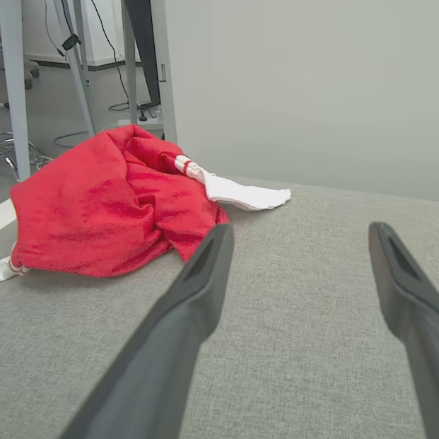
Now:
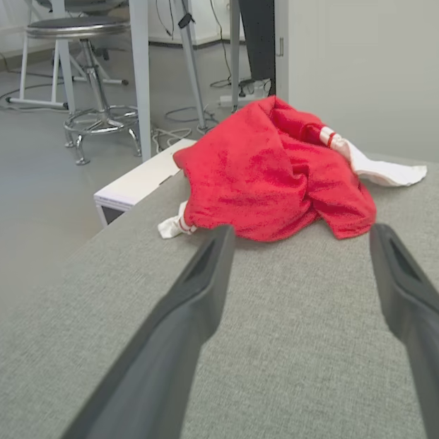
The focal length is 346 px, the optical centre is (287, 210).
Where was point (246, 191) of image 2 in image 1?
[80, 226]
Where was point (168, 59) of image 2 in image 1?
[60, 81]
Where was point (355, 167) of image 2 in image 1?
[210, 194]
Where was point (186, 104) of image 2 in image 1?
[79, 128]
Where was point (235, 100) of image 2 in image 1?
[134, 124]
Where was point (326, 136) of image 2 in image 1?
[180, 164]
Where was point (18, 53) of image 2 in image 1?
out of view
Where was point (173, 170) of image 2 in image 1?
hidden
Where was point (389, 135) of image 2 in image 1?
[274, 159]
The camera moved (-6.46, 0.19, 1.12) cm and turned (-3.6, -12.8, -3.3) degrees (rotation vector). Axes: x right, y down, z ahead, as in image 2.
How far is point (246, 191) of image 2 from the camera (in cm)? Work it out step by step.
In image 1: (80, 226)
Lens distortion: small
Corrected for the turn = (80, 226) rotated by (3.6, 12.8, 3.3) degrees = (174, 195)
Shift in x = 174 - 246 = -72 px
Pixels from centre = 174 - 287 = -113 px
Depth = (focal length * move right - pixels from centre * move ahead) / shift = (346 * (-6.46) - (-113) * 1.12) / (-72) = (-2235.16 - (-126.56)) / (-72) = -2108.6 / (-72) = 29.3 cm
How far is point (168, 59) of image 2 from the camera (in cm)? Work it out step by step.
In image 1: (60, 81)
Lens distortion: small
Corrected for the turn = (60, 81) rotated by (3.6, 12.8, 3.3) degrees = (161, 61)
Shift in x = 161 - 168 = -7 px, too small to triangulate
Depth ~ 267.0 cm
